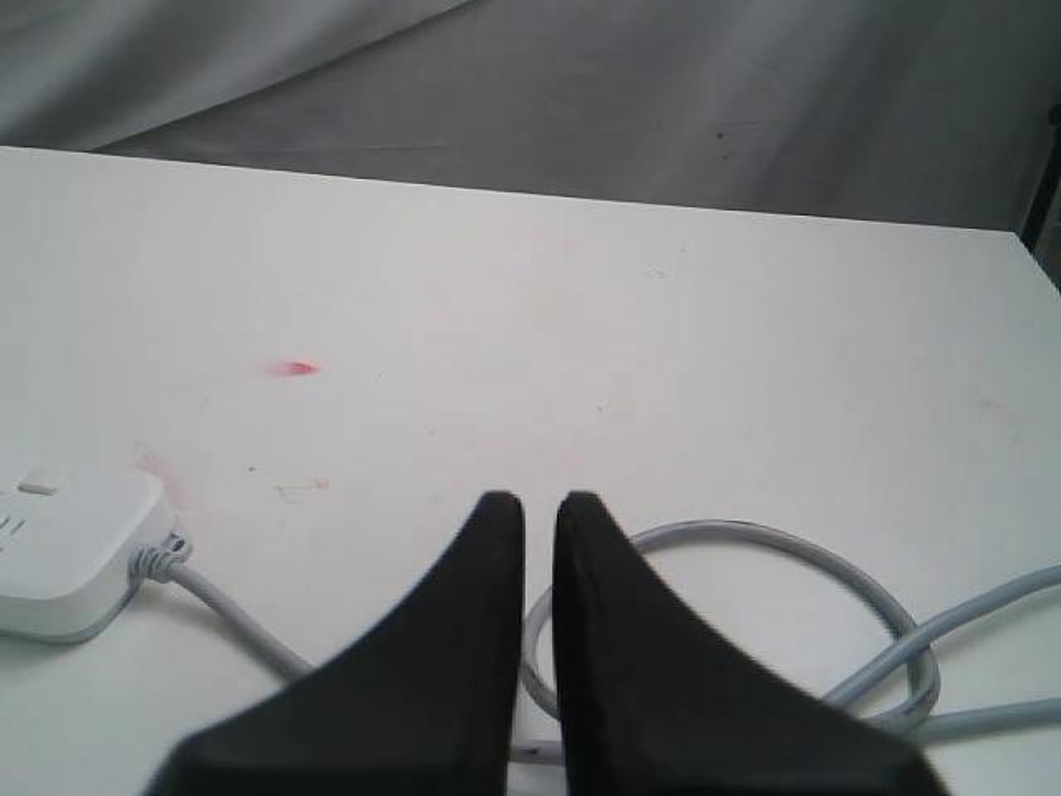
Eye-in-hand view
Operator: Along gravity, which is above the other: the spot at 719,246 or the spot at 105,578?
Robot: The spot at 105,578
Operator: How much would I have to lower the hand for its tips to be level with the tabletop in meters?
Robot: 0.169 meters
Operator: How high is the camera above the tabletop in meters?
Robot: 0.263 meters
